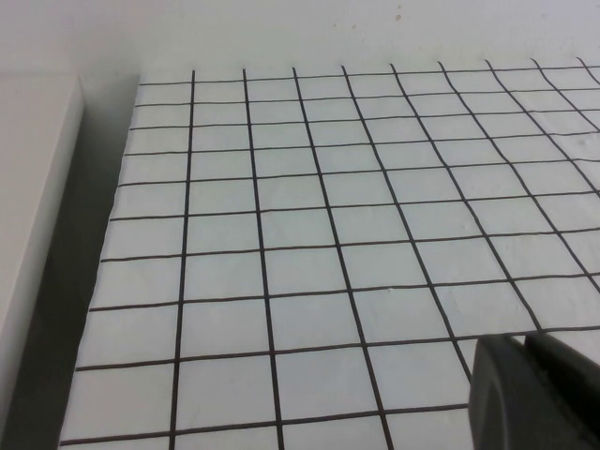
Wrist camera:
[request] please estimate depth for the spot at column 82, row 101
[reply] Approximately 58.2cm
[request] how far away is the spot at column 40, row 214 from the camera in this shot
[reply] Approximately 41.8cm
[request] Could you check if the spot at column 193, row 430 is closer to the camera than 10cm?
[reply] No
[request] Going by depth from the camera, is the spot at column 465, row 423 the nearer one relative to the spot at column 557, row 275?
[reply] Yes
[request] Tell me how far into the scene the spot at column 141, row 422 sits, measured from the camera.
[reply] Approximately 27.5cm
[request] What is the distance between the camera and the spot at column 577, row 213?
[reply] Approximately 40.4cm
[request] Could you work out the distance between the spot at column 40, row 214 and the spot at column 577, row 213?
[reply] Approximately 38.9cm
[request] What's the length of the vector from the spot at column 465, row 423 to the spot at column 141, row 422?
[reply] Approximately 15.8cm
